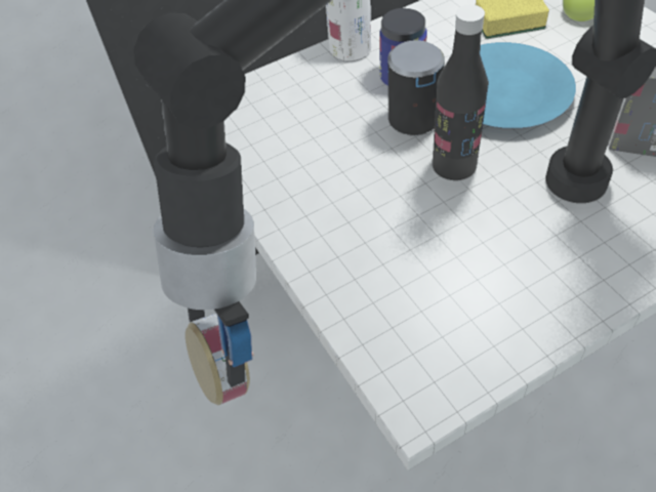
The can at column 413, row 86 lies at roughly 88.3 cm from the camera.
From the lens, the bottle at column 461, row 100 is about 79.3 cm away.
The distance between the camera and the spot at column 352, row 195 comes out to 89.7 cm.
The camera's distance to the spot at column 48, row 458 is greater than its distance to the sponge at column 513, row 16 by 56.7 cm.
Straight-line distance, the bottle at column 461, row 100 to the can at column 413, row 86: 10.7 cm.
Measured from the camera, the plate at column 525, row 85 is 99.8 cm away.
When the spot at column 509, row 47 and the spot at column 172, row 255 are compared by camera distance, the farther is the spot at column 509, row 47.
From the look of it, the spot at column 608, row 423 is 157.2 cm from the camera.
